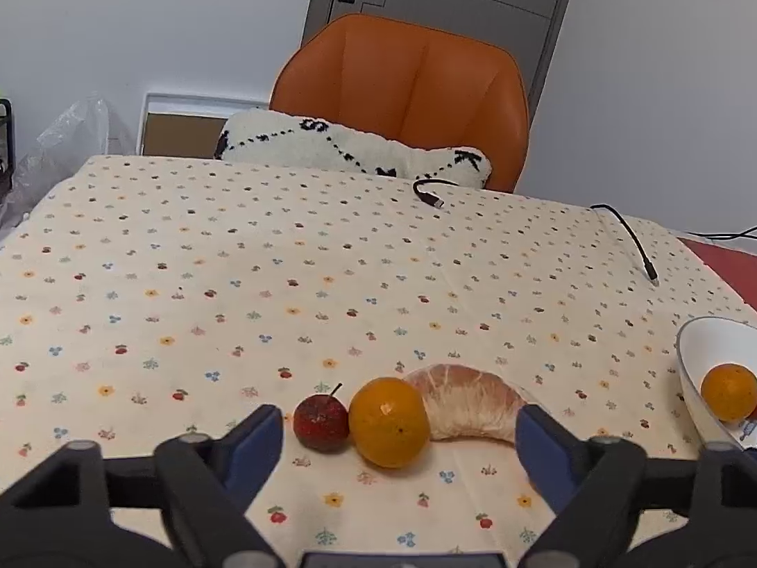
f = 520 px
Along the camera's axes, how far is it from the white plate at column 706, row 343 to the small red apple at column 321, row 428 in each of left/right, up/down and forward/back?
a. 10.4 inches right, 0.8 inches down, 4.9 inches back b. 10.4 inches left, 0.8 inches down, 4.9 inches back
b.
With the orange fruit at column 729, row 387 as the goal, is the required motion of the small red apple to the left or to the right in the image?
a. right b. left
a.
